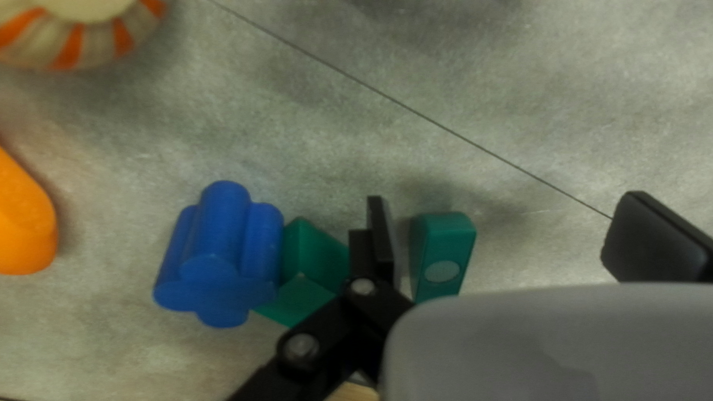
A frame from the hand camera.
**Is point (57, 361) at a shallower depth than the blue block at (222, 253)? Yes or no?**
no

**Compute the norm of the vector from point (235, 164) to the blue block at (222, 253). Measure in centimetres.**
about 3.8 centimetres

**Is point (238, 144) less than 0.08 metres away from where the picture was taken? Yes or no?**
no

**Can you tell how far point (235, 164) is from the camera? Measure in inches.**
about 6.3 inches

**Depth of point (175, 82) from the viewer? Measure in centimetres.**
about 13.6 centimetres

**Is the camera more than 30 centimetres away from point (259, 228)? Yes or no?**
no

